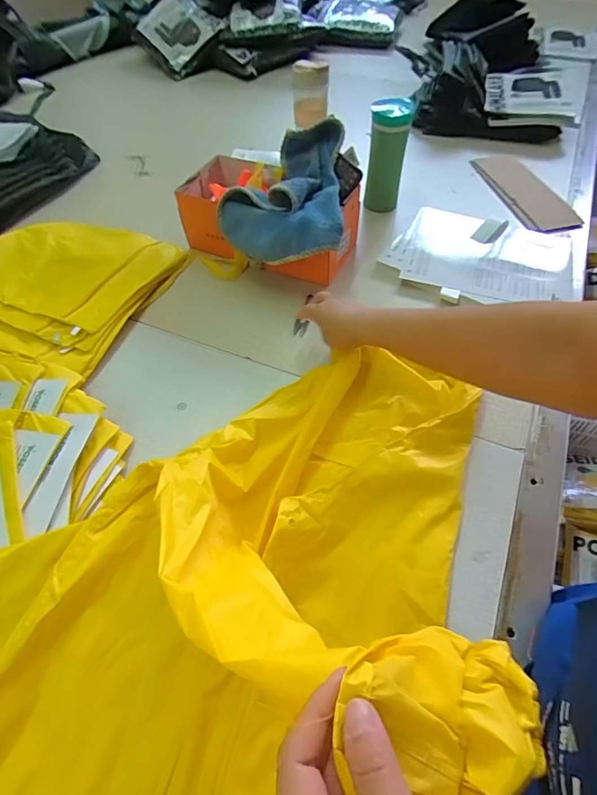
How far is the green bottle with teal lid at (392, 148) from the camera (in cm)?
82.2
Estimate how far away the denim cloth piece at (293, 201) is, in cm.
68.1
